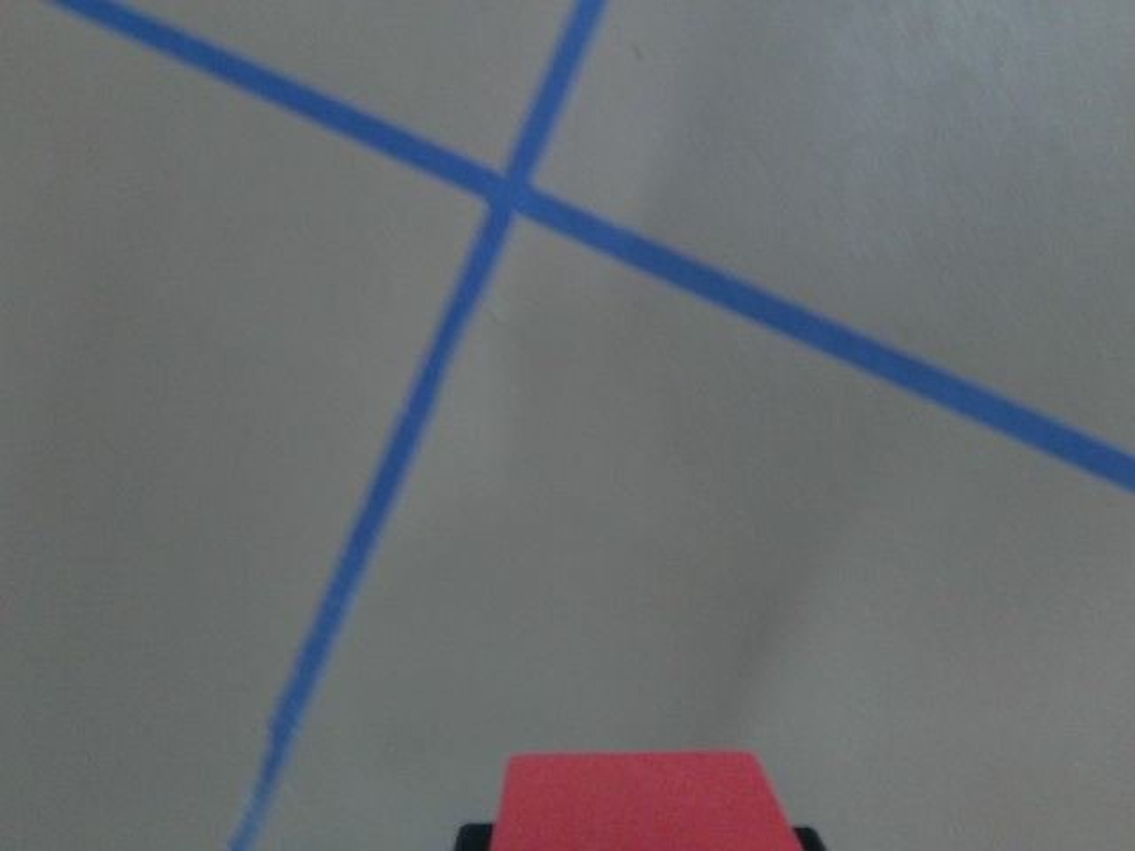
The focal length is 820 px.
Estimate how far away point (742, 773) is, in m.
0.14
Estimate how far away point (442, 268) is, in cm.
29.2
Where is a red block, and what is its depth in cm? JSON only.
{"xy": [703, 798], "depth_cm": 13.7}
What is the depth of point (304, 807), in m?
0.31
